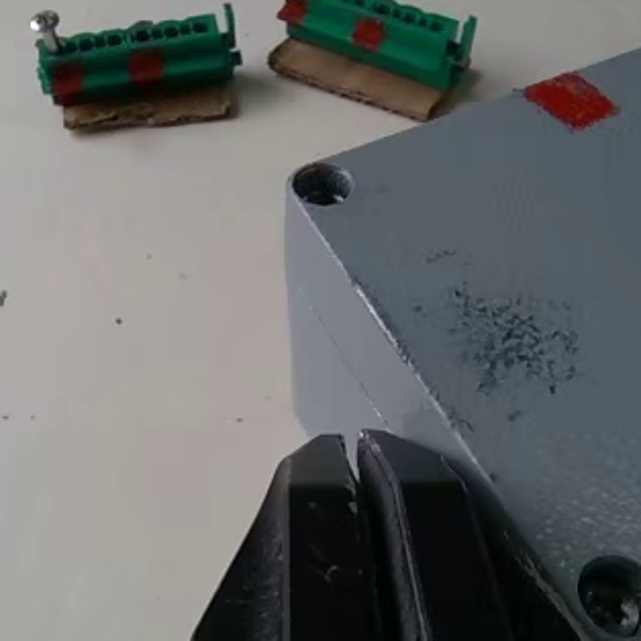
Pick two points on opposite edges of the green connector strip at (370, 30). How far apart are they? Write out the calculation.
True size: about 4.9 cm
Endpoints: (282, 8), (467, 56)
Apparent size = sqrt((467 - 282)^2 + (56 - 8)^2) = 191 px
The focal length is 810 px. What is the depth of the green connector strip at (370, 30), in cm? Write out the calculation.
Depth = focal length * true size / apparent size = 810 * 4.9 / 191 = 20.8 cm
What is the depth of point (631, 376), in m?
0.090
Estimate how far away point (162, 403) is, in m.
0.159
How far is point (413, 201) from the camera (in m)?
0.103
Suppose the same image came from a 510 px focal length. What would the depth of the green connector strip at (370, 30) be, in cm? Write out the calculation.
Depth = focal length * true size / apparent size = 510 * 4.9 / 191 = 13.1 cm
